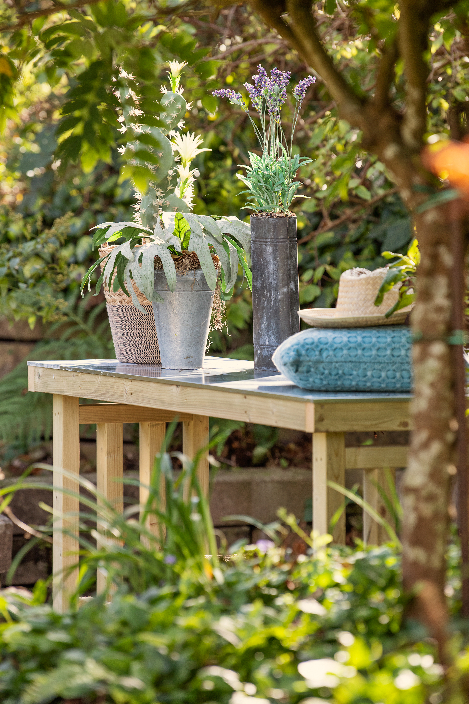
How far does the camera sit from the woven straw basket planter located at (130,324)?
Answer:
I'd estimate 354.3 cm.
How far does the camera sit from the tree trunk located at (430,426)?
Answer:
I'd estimate 222.4 cm.
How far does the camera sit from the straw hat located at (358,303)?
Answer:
I'd estimate 291.6 cm.
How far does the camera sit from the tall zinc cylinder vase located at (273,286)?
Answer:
I'd estimate 328.1 cm.
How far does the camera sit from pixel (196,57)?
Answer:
I'd estimate 256.7 cm.
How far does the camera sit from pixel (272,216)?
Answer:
I'd estimate 328.3 cm.
